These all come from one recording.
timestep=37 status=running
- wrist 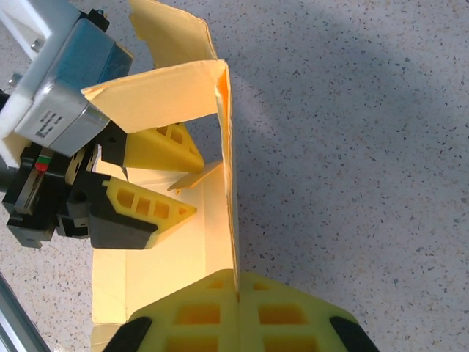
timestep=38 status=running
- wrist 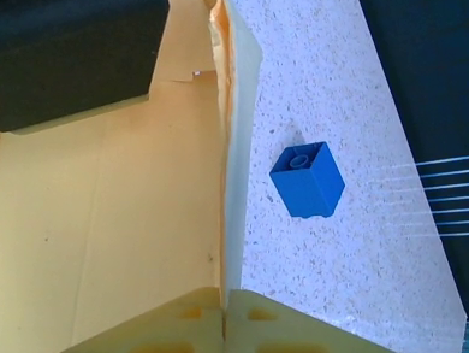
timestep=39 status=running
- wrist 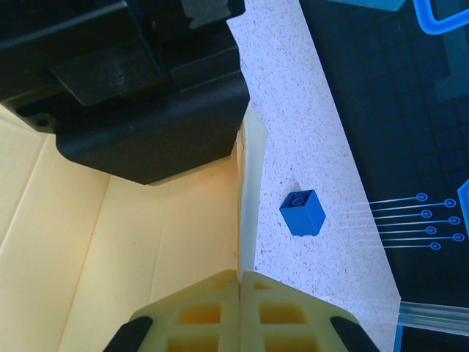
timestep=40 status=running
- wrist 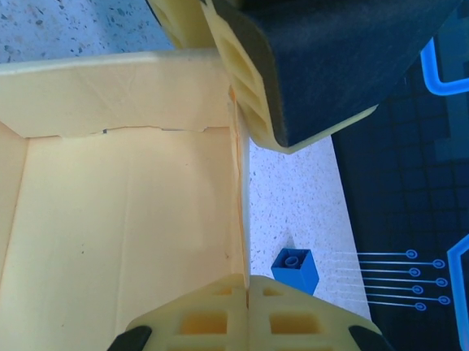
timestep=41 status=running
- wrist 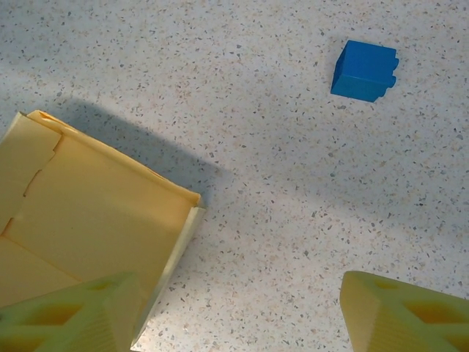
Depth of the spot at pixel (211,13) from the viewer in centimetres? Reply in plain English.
27.2 cm or so.
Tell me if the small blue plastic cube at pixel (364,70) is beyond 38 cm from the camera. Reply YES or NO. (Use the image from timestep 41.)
NO
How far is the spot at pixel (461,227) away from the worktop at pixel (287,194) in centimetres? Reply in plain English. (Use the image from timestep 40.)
Close to 33.0 cm.
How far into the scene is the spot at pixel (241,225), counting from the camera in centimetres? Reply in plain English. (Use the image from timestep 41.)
Approximately 23.5 cm.
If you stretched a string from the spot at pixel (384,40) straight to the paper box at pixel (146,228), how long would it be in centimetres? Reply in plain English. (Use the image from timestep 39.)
I get 47.2 cm.
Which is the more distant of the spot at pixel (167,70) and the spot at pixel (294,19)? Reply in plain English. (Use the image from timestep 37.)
The spot at pixel (294,19) lies farther out.
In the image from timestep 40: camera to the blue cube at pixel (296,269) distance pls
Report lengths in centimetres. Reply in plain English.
Its depth is about 29.5 cm.
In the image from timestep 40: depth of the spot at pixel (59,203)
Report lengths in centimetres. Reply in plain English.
It's roughly 15.0 cm from the lens.
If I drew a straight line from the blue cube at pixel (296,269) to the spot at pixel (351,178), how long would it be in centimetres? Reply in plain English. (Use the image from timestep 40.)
Best guess: 30.2 cm.
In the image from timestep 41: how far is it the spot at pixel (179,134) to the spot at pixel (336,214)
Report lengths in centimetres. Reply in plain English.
Around 14.9 cm.
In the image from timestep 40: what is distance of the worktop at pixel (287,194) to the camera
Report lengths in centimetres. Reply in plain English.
About 35.8 cm from the camera.
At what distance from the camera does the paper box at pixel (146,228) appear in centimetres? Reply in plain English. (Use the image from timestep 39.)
Its depth is about 14.1 cm.
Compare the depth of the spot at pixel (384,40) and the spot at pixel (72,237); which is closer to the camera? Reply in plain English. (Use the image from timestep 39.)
The spot at pixel (72,237).
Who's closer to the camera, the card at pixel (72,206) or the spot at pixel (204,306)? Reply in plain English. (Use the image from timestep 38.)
The spot at pixel (204,306) sits closer.
